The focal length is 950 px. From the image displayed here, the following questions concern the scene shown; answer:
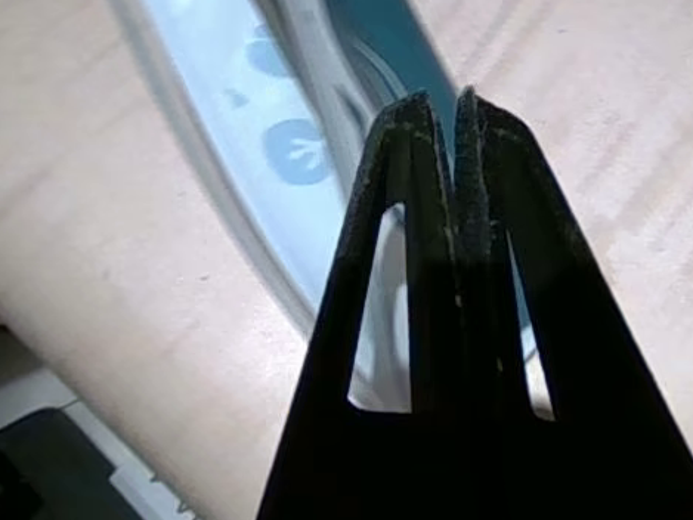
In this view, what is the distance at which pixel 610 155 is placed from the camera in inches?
10.05

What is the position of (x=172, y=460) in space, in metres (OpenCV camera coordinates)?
(-0.046, 0.052, 0.260)

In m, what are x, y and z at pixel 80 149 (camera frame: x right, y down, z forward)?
(-0.074, -0.031, 0.266)

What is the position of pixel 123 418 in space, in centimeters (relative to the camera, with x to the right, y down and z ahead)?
(-6.0, 4.2, 26.4)

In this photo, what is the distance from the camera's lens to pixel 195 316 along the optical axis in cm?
25.6

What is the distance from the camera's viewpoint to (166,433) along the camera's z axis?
25.8cm

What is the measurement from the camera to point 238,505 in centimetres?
25.3

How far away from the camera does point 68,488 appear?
0.779 metres

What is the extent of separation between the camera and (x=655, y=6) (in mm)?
262

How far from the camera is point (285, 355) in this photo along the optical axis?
0.828 feet

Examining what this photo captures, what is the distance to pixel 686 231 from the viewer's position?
0.822ft

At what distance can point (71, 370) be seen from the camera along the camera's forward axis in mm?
268
